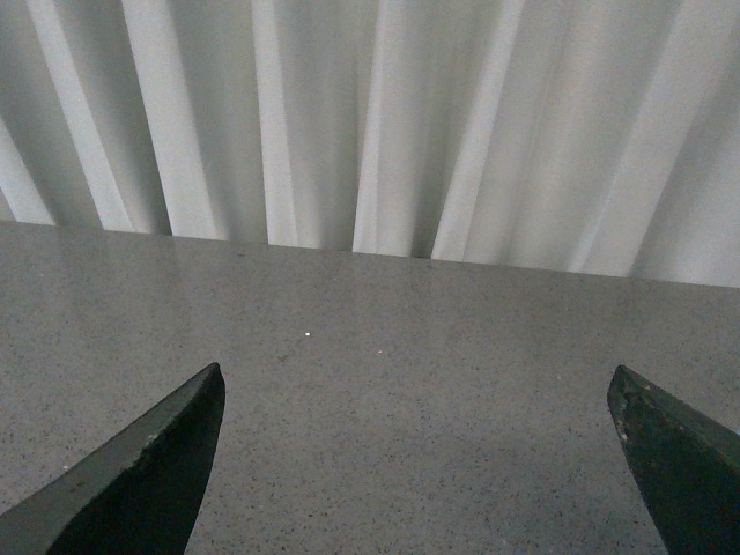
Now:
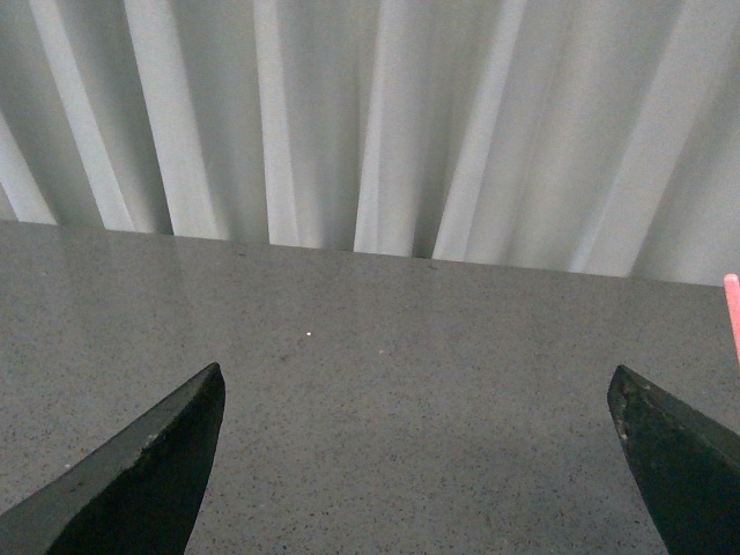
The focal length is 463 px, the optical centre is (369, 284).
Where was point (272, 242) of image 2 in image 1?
[270, 242]
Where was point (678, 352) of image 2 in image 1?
[677, 351]
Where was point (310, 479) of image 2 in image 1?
[309, 480]
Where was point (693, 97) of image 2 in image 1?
[691, 97]
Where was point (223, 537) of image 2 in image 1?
[222, 538]
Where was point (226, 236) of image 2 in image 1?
[224, 236]
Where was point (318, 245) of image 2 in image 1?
[317, 246]
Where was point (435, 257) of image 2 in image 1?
[434, 257]
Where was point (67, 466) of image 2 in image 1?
[65, 467]
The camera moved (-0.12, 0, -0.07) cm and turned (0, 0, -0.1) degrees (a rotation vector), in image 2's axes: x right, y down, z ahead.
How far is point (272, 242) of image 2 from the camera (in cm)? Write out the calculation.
Match in image 1: (270, 242)
Lens distortion: small
Corrected for the turn = (270, 242) rotated by (0, 0, 0.1) degrees = (270, 242)
Shift in x = 270 − 272 = -2 px, too small to triangulate
Estimated depth ≈ 72.5 cm
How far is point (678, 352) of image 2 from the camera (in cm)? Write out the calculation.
Match in image 1: (677, 351)
Lens distortion: small
Corrected for the turn = (677, 351) rotated by (0, 0, 0.1) degrees = (677, 352)
Shift in x = 677 − 678 = -1 px, too small to triangulate
Estimated depth ≈ 52.3 cm
